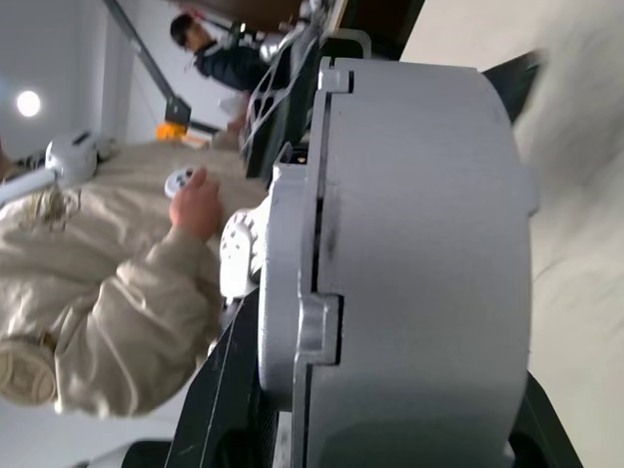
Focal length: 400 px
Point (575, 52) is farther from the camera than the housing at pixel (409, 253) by 177 mm.
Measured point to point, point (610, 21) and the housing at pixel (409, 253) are 249 mm apart.
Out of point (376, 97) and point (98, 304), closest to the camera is point (376, 97).
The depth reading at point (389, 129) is 61 mm.
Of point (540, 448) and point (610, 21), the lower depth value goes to point (540, 448).
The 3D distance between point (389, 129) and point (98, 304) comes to 546 mm.
